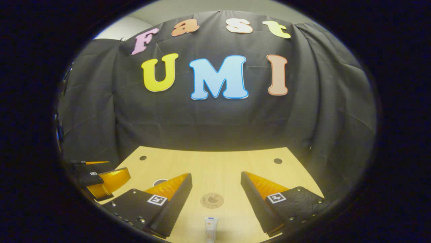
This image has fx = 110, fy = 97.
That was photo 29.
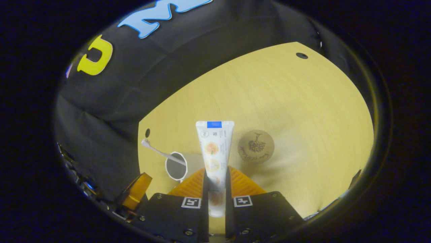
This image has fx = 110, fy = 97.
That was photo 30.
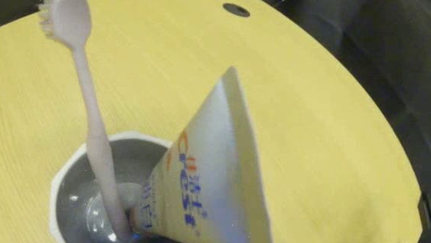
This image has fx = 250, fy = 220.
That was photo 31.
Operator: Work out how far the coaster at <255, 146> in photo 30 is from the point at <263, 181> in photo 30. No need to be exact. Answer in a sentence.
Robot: The distance separating the coaster at <255, 146> in photo 30 and the point at <263, 181> in photo 30 is roughly 0.10 m.
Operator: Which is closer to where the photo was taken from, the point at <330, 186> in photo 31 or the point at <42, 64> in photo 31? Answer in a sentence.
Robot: Weighing the point at <330, 186> in photo 31 against the point at <42, 64> in photo 31 for camera distance, the nearer is the point at <42, 64> in photo 31.
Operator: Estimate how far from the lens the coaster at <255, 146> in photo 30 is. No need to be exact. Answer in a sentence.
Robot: The camera is separated from the coaster at <255, 146> in photo 30 by 0.24 m.
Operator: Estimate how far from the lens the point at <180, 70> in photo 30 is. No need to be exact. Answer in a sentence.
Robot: The z-distance from the camera to the point at <180, 70> in photo 30 is 0.44 m.
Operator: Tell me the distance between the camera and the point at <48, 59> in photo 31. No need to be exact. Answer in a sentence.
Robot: Seen from the camera, the point at <48, 59> in photo 31 lies at a depth of 0.26 m.
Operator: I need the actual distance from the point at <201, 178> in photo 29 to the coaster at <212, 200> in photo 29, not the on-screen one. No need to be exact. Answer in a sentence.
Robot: The point at <201, 178> in photo 29 and the coaster at <212, 200> in photo 29 are 0.13 m apart.
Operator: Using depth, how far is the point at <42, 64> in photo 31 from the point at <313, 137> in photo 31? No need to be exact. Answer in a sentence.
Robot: The 3D distance between the point at <42, 64> in photo 31 and the point at <313, 137> in photo 31 comes to 0.39 m.
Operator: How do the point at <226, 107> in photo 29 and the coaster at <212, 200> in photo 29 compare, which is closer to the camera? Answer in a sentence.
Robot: For the point at <226, 107> in photo 29 versus the coaster at <212, 200> in photo 29, closer to the camera is the coaster at <212, 200> in photo 29.
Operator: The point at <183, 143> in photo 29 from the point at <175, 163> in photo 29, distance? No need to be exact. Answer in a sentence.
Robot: The point at <183, 143> in photo 29 and the point at <175, 163> in photo 29 sit about 0.25 m from each other.
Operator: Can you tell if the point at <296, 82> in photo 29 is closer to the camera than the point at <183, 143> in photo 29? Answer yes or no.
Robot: yes
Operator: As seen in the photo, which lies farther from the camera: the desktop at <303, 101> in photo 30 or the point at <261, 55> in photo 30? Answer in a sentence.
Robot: Given the desktop at <303, 101> in photo 30 and the point at <261, 55> in photo 30, the farther one from the lens is the point at <261, 55> in photo 30.
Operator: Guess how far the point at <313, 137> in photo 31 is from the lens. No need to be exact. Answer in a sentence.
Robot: The estimated depth of the point at <313, 137> in photo 31 from the camera is 0.35 m.
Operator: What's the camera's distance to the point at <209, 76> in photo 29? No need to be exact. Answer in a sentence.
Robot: The camera sees the point at <209, 76> in photo 29 at a depth of 0.55 m.
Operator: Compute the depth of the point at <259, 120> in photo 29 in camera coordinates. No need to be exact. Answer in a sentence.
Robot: Measured from the camera, the point at <259, 120> in photo 29 is 0.63 m away.
